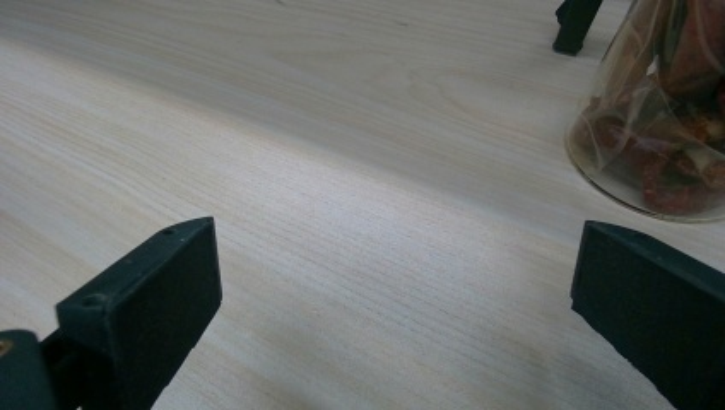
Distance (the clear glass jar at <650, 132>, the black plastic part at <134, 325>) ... 0.147 m
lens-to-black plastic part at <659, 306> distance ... 0.079 m
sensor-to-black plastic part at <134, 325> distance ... 0.062 m
